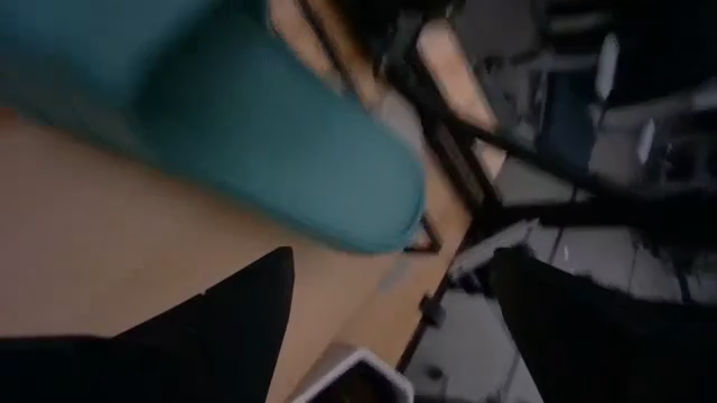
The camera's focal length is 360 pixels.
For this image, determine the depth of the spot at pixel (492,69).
approximately 222.7 cm
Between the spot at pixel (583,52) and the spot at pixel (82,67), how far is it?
approximately 210.8 cm
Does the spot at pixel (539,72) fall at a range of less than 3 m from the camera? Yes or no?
yes
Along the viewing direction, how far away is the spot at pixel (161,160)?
approximately 15.3 cm
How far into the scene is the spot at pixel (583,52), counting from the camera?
approximately 173.4 cm
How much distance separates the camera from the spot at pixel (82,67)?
approximately 12.0 cm
